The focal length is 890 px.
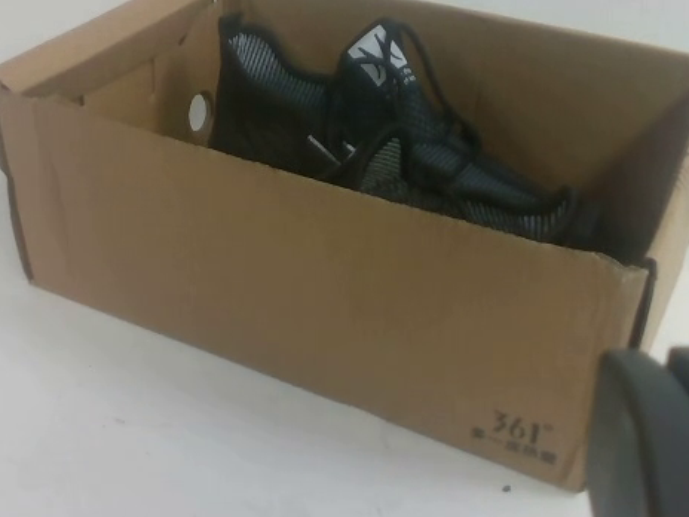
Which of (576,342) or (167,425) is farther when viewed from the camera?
(167,425)

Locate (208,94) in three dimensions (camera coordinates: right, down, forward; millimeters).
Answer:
(-94, -114, 615)

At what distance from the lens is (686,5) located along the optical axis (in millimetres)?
729

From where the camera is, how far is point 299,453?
1.365 ft

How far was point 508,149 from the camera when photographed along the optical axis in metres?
0.563

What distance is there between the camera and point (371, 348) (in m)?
0.412

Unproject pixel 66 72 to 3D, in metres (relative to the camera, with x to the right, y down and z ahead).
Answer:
(-0.148, -0.099, 0.470)

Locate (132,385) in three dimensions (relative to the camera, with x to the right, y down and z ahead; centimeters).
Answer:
(-10.6, 6.4, 44.7)

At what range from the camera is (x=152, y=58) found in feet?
1.779

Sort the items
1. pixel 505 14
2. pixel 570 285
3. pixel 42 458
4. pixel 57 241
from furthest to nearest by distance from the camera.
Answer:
1. pixel 505 14
2. pixel 57 241
3. pixel 42 458
4. pixel 570 285

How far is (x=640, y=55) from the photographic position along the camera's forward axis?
49.8 cm

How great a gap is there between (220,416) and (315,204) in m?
0.124

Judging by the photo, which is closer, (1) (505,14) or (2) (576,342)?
(2) (576,342)

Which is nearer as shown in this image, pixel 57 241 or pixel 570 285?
pixel 570 285

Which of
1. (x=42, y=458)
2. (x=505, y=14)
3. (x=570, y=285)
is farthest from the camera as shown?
(x=505, y=14)

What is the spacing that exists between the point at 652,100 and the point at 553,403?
0.213m

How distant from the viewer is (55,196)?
455 millimetres

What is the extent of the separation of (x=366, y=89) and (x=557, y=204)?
0.125 meters

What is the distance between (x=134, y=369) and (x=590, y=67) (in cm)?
30.3

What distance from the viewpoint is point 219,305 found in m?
0.445

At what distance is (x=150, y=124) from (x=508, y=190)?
0.748 ft

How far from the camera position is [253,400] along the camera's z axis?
17.42 inches

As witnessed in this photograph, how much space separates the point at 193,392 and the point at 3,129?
0.162 m
